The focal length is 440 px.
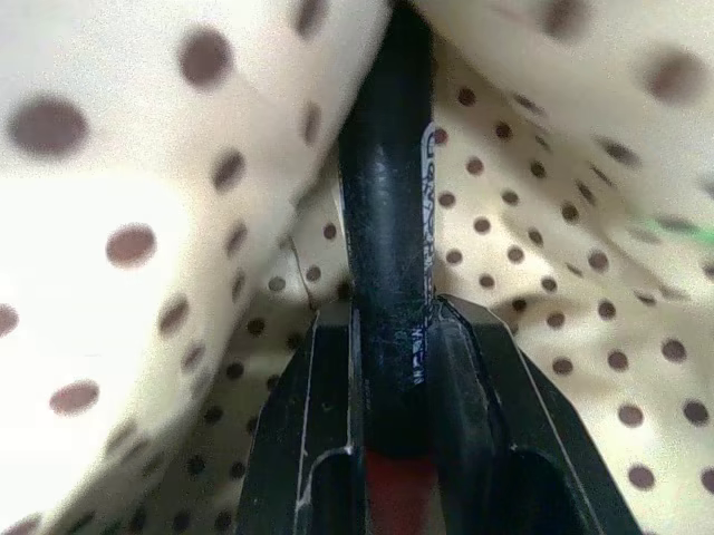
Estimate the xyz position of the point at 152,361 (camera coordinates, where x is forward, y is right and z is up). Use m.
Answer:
(0.064, -0.029, -0.014)

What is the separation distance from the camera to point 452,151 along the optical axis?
0.106 meters

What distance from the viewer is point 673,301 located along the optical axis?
3.67 inches

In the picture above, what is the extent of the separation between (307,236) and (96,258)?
0.057 m

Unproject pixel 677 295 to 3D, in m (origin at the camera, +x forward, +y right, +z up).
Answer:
(0.091, 0.068, -0.006)

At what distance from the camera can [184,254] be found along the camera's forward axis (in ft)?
0.196

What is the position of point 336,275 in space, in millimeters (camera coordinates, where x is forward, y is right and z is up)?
(108, -4, -2)

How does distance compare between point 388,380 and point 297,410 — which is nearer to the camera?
point 297,410

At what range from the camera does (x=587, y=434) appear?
0.063m

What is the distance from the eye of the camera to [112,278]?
55 millimetres

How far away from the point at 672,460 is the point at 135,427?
0.347 feet

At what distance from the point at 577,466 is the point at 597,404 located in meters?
0.049

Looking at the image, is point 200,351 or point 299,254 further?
point 299,254

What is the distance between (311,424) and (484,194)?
0.242 feet

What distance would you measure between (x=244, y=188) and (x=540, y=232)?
2.98 inches

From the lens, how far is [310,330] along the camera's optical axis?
3.17 inches

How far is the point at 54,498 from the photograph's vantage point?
61 millimetres

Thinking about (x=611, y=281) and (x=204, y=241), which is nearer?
(x=204, y=241)

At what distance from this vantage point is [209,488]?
97 mm

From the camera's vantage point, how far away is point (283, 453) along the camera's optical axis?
2.37 inches

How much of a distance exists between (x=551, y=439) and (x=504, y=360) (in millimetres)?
14
